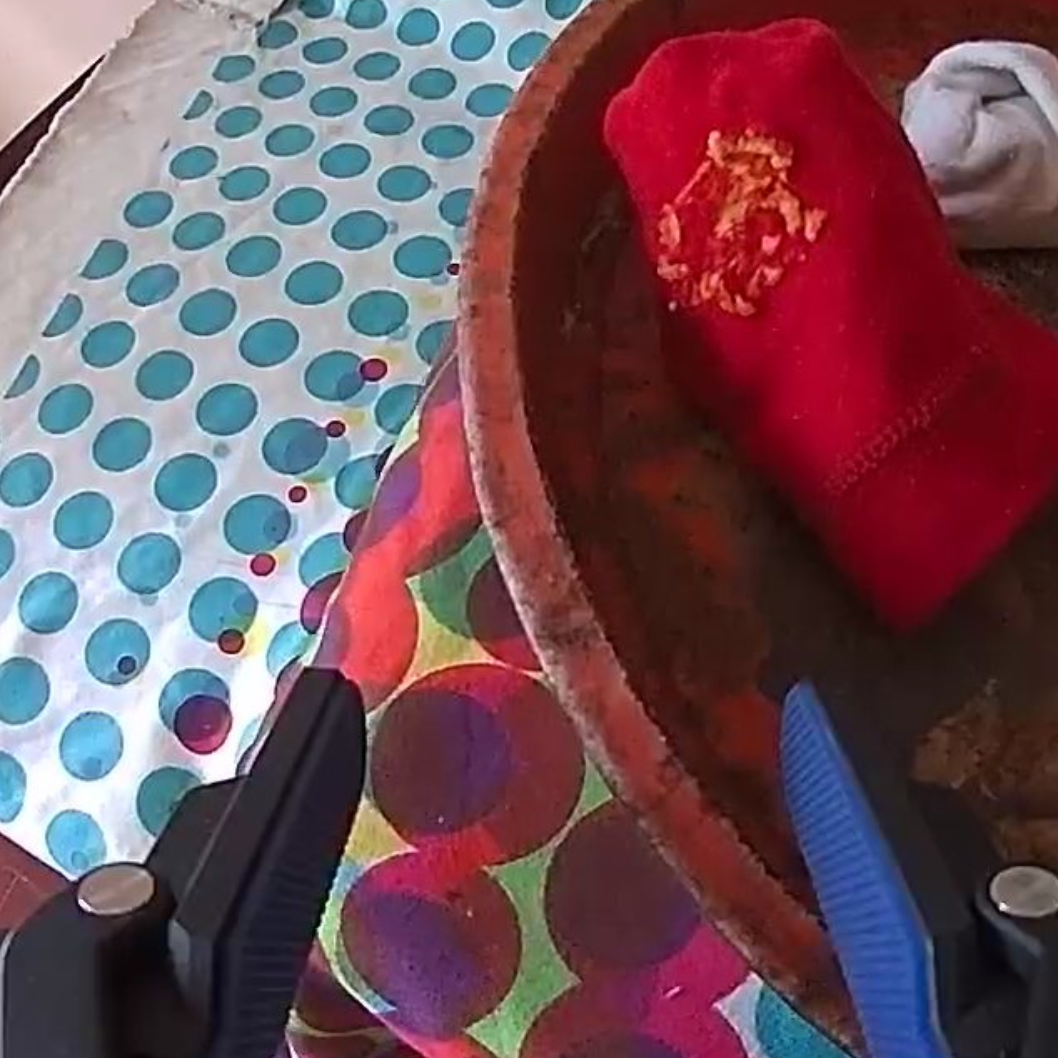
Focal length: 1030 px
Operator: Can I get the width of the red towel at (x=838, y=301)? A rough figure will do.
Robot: 51 mm.
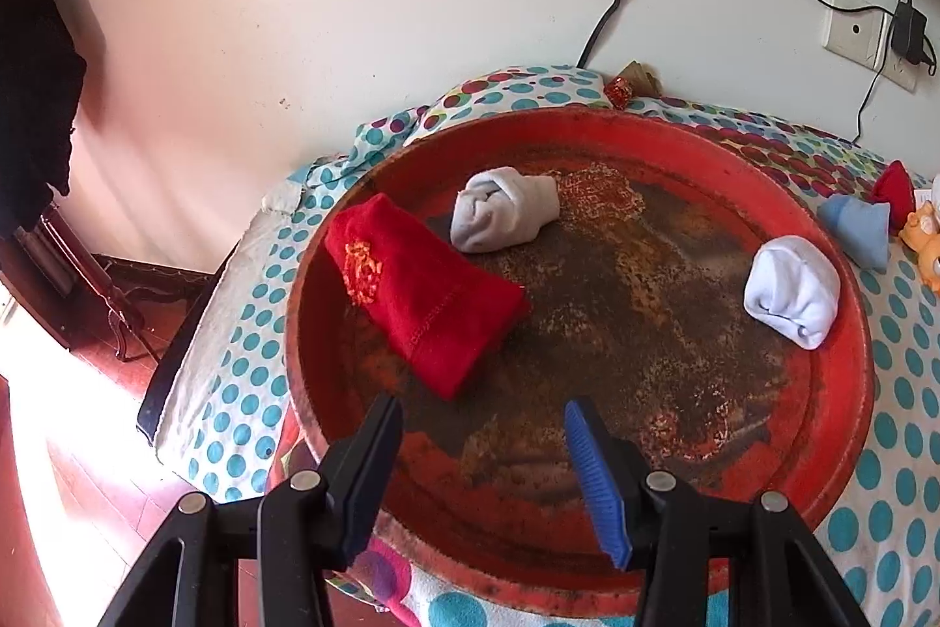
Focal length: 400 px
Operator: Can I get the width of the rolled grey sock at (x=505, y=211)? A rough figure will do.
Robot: 48 mm.
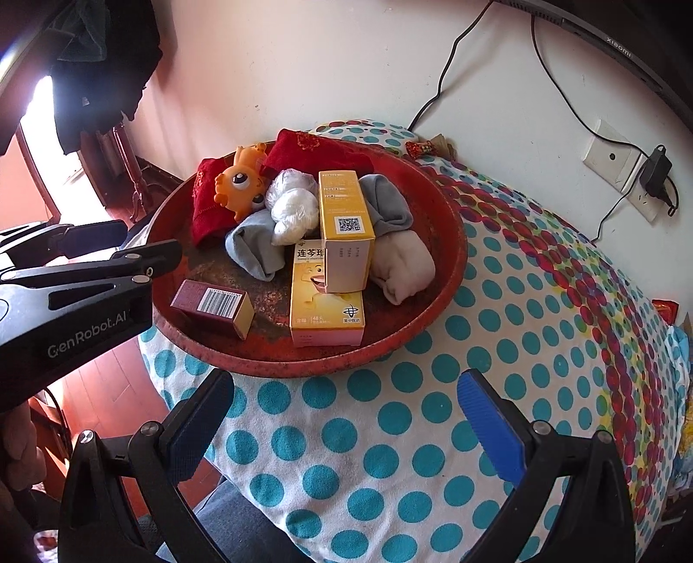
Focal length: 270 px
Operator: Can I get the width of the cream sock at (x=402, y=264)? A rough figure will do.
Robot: 52 mm.
